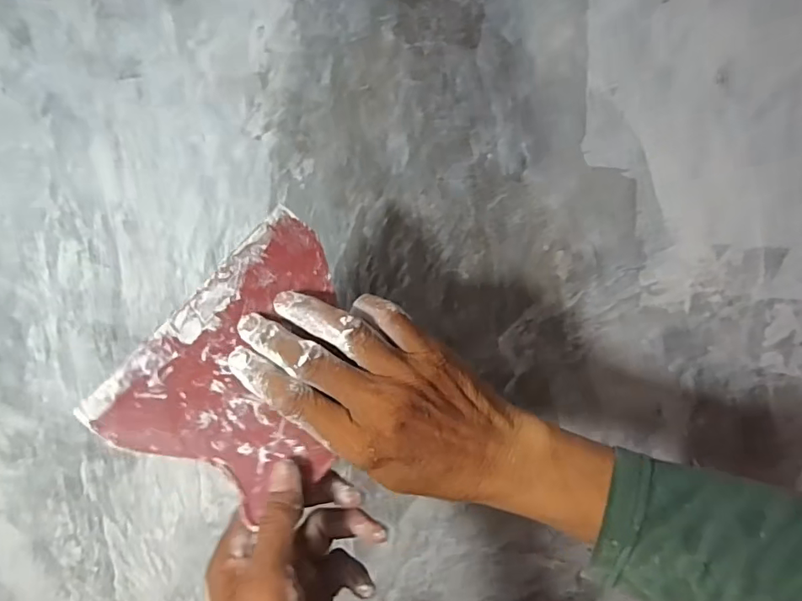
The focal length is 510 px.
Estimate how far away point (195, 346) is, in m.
0.304
